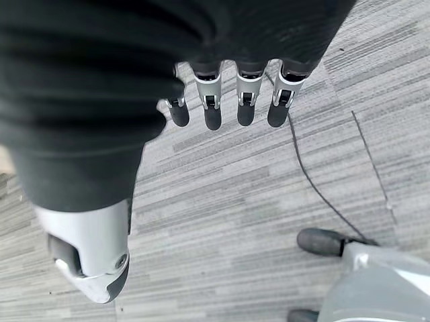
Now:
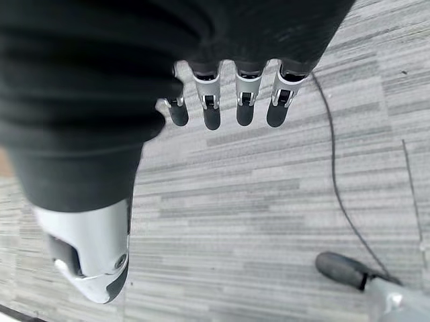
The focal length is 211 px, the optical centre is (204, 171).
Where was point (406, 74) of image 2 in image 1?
[343, 50]
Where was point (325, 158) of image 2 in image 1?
[287, 142]
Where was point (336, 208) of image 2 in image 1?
[306, 186]
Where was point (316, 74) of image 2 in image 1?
hidden
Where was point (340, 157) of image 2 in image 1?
[301, 138]
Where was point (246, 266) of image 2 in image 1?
[234, 262]
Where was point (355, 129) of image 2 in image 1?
[308, 110]
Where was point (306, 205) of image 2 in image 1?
[279, 189]
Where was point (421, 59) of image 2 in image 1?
[354, 34]
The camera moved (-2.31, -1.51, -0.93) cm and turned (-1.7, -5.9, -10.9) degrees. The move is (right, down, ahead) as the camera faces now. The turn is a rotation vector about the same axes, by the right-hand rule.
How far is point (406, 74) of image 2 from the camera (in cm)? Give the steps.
Same point in image 1: (343, 50)
Lens distortion: small
Corrected for the turn = (343, 50) rotated by (1.7, 5.9, 10.9) degrees = (403, 65)
Shift in y = 65 - 74 = -9 px, too small to triangulate
Depth ≈ 54.6 cm
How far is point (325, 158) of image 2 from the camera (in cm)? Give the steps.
Same point in image 1: (287, 142)
Lens distortion: small
Corrected for the turn = (287, 142) rotated by (1.7, 5.9, 10.9) degrees = (318, 153)
Shift in x = 318 - 325 = -7 px, too small to triangulate
Depth ≈ 59.8 cm
